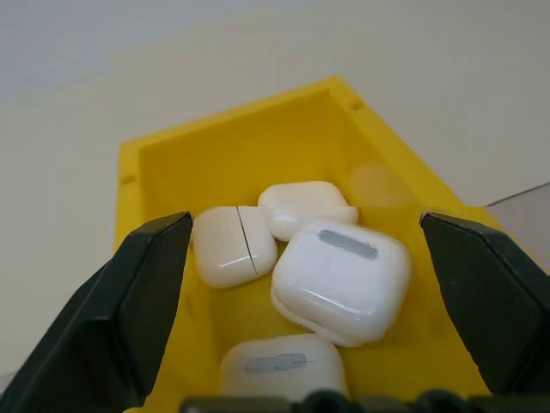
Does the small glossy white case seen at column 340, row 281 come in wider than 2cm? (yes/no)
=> yes
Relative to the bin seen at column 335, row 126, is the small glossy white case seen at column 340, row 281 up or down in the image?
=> down
